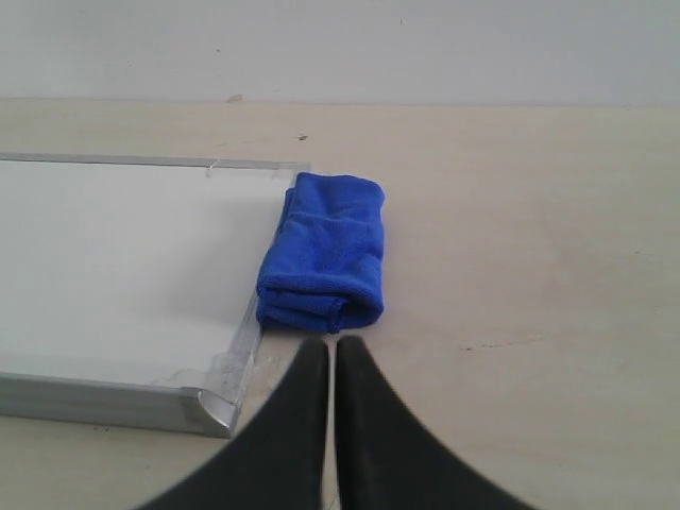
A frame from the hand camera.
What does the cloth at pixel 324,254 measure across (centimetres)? 9.0 centimetres
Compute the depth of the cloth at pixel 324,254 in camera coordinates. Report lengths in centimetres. 37.8 centimetres
